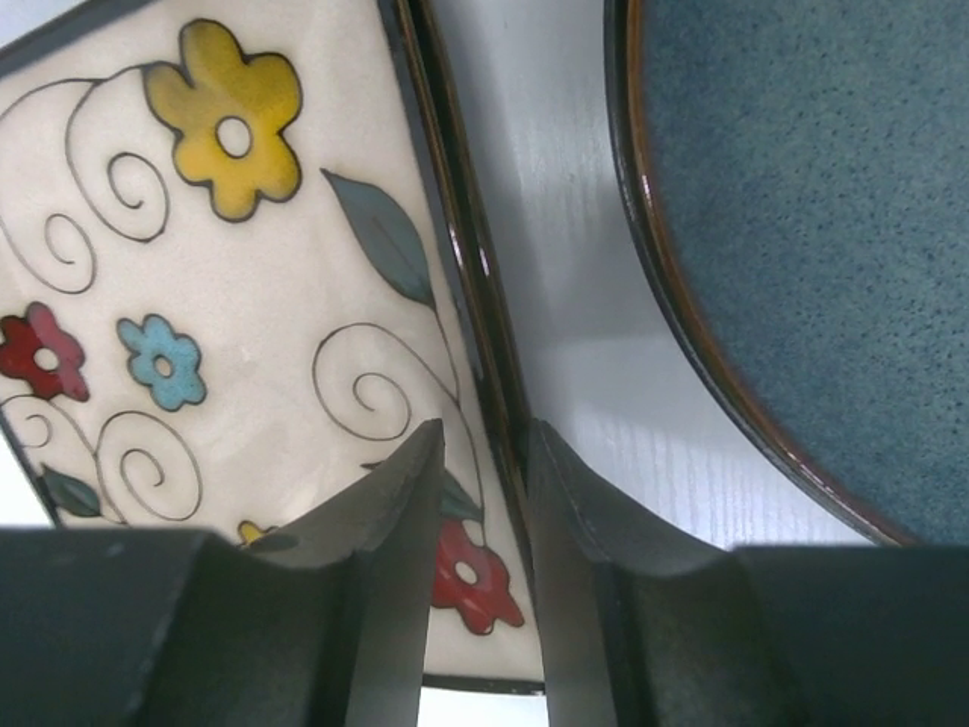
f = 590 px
Taking the square flowered plate at column 250, row 287 as reference, does the round plate at column 792, row 135 lie to the right or left of it in the picture?
a) left b) right
b

The round plate at column 792, row 135 doesn't move, so does the square flowered plate at column 250, row 287 have to travel farther from the camera or closer to the camera to get to it?
a) closer b) farther
a

Moving the square flowered plate at column 250, row 287 toward the round plate at column 792, row 135: up or down, as seen in the picture?
a) up b) down
a

